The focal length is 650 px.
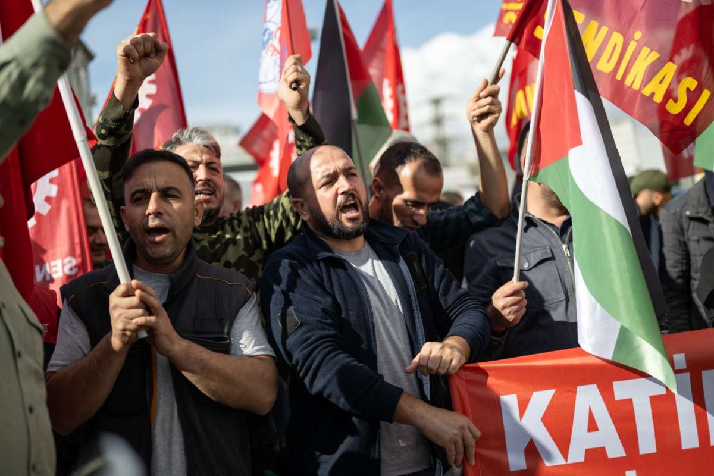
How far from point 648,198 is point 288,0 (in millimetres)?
4781

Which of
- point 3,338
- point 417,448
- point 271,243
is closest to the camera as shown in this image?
point 3,338

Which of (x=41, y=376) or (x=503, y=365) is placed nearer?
(x=41, y=376)

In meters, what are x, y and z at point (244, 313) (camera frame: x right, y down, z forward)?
(-0.43, 0.29, 2.48)

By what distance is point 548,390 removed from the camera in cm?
262

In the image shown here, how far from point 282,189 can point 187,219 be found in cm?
162

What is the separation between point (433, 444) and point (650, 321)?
936 millimetres

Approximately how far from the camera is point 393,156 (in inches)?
162

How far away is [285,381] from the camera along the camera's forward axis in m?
4.55

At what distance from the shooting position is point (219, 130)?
4103 cm

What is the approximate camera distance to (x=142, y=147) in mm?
4723

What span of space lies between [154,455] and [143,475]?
7 centimetres

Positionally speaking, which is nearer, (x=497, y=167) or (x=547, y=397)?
(x=547, y=397)

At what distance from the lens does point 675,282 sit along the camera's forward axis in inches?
191

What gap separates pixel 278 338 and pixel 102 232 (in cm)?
252

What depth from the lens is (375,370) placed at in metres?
2.52

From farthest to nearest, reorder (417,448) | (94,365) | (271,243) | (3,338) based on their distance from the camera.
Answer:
1. (271,243)
2. (417,448)
3. (94,365)
4. (3,338)

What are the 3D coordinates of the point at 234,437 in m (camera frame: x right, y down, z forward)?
(-0.45, 0.73, 2.37)

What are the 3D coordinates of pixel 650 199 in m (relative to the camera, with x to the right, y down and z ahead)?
(3.22, -0.43, 7.13)

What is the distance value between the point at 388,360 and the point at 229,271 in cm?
72

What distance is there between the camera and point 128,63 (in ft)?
8.45

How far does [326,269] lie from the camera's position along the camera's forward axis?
265cm

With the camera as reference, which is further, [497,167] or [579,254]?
[497,167]
